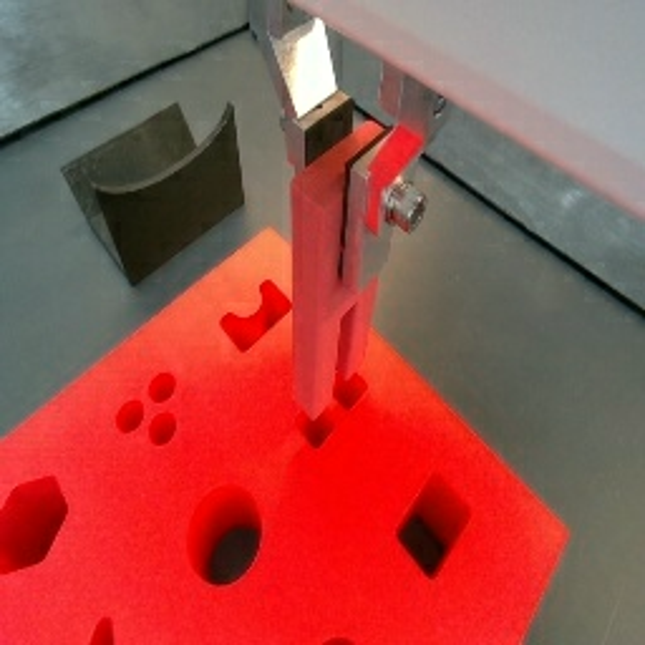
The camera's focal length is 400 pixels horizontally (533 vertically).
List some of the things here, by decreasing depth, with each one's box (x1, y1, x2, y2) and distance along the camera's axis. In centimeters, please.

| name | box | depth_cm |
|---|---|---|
| dark gray curved block | [63, 106, 244, 285] | 29.7 |
| red board with holes | [0, 232, 567, 645] | 19.6 |

